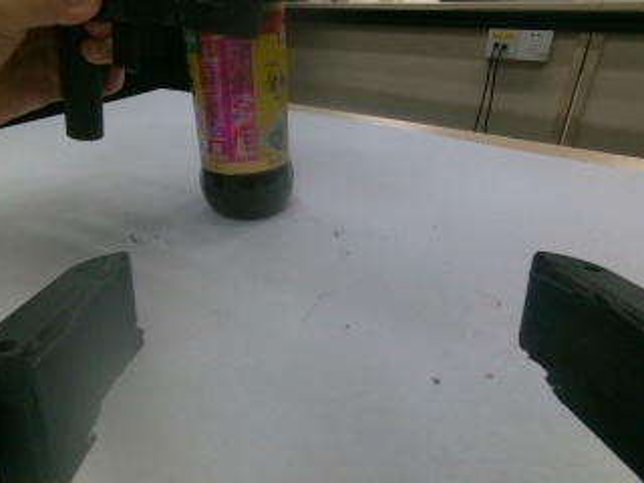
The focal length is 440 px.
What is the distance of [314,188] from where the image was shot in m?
0.34

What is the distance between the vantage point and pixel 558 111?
1378 millimetres

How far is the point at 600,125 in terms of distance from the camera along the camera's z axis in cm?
135.2

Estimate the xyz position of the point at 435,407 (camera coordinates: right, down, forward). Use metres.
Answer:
(0.043, 0.063, 0.170)

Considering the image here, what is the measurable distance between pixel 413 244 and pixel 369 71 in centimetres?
145.7

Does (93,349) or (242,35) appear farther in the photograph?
(242,35)

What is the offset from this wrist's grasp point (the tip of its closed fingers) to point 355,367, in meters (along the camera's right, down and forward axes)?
(0.014, 0.044, 0.073)

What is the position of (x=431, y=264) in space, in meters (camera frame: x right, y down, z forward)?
(0.061, 0.013, 0.253)

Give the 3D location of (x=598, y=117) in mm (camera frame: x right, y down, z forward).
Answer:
(809, -364, 1343)

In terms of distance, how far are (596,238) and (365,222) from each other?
5.53 inches

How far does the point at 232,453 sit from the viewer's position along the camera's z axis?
5.89 inches

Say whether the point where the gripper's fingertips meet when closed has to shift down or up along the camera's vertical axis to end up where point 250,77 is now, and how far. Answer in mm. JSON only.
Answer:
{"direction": "up", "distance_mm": 103}

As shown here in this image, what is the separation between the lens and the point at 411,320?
0.21 meters

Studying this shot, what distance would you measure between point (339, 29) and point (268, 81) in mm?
1474

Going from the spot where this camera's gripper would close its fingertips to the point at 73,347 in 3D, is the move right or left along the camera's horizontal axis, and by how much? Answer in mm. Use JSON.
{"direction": "left", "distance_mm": 39}

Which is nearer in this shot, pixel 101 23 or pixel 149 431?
pixel 149 431

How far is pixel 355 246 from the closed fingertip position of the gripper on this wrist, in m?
0.16

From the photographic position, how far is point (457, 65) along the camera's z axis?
1438mm

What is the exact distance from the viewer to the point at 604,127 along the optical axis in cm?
134.8

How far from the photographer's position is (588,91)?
1.32 meters

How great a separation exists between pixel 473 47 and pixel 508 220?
1290 millimetres

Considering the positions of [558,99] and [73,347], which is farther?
[558,99]

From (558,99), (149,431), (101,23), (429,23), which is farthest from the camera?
(558,99)

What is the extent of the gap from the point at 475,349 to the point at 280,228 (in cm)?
14.3

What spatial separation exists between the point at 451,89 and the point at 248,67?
1383mm

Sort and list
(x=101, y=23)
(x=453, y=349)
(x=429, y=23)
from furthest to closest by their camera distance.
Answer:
(x=429, y=23), (x=101, y=23), (x=453, y=349)

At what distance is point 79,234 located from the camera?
279 millimetres
